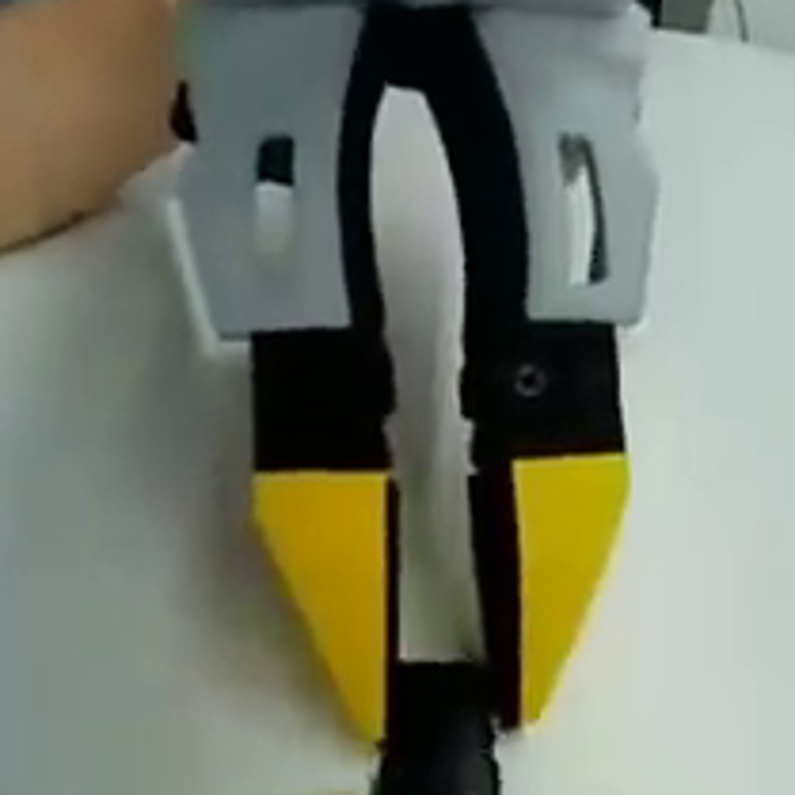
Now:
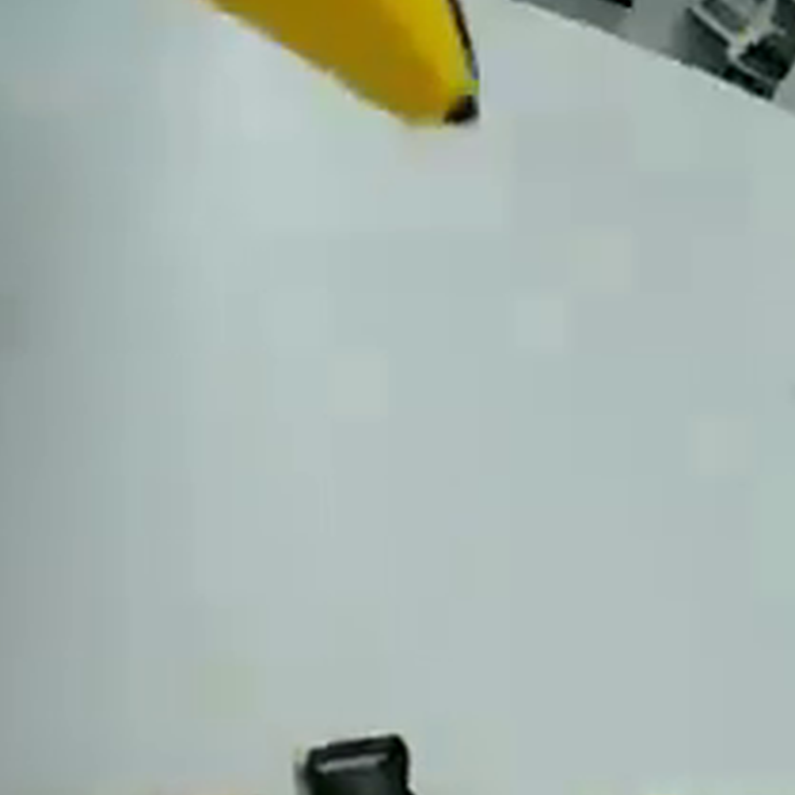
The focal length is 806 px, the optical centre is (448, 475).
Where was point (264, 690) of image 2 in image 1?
out of view
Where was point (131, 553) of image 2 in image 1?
out of view
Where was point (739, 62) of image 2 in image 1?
out of view
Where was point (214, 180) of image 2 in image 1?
out of view
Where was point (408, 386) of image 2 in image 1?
out of view
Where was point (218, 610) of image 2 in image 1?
out of view
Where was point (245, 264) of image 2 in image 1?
out of view
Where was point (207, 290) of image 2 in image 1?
out of view
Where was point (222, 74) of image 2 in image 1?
out of view
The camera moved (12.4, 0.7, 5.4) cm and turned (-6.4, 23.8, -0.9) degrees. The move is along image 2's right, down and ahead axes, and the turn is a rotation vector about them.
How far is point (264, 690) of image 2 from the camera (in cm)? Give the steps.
Match in image 1: out of view, so can't triangulate
Estimated depth ≈ 14.4 cm
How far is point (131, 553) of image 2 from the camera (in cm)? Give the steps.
Match in image 1: out of view, so can't triangulate
Estimated depth ≈ 15.0 cm
